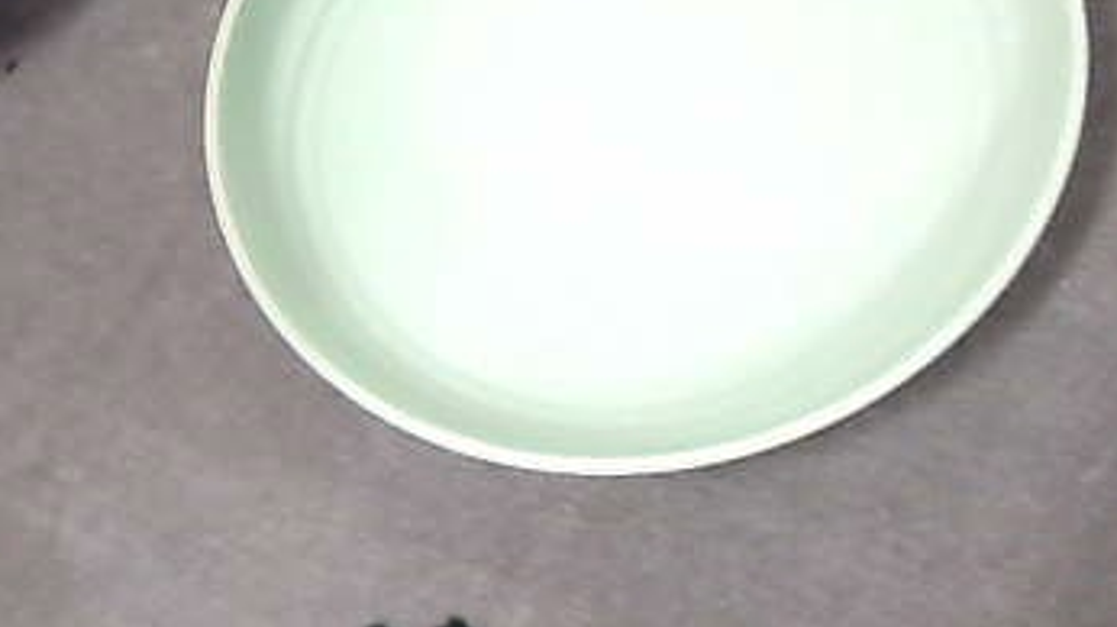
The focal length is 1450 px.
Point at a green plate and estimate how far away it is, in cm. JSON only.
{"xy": [647, 98], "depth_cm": 35.2}
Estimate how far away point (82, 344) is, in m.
0.370
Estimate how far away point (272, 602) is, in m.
0.333
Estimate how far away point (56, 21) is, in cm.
41.2
